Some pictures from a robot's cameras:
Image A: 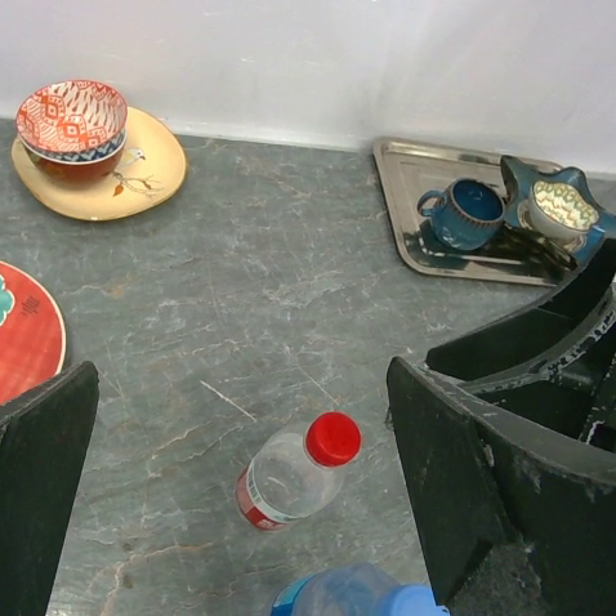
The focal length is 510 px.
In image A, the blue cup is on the right.
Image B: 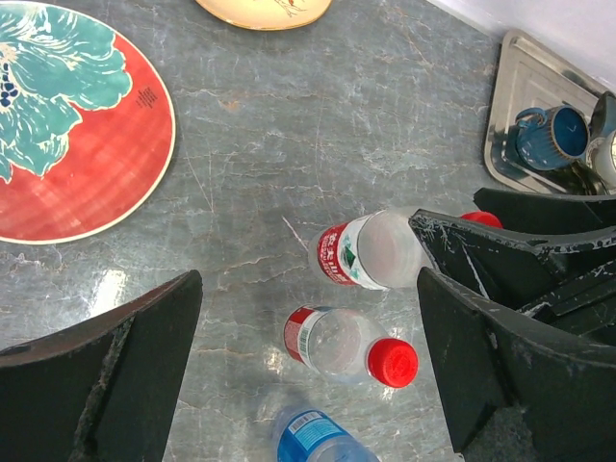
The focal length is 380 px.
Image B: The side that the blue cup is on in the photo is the right.
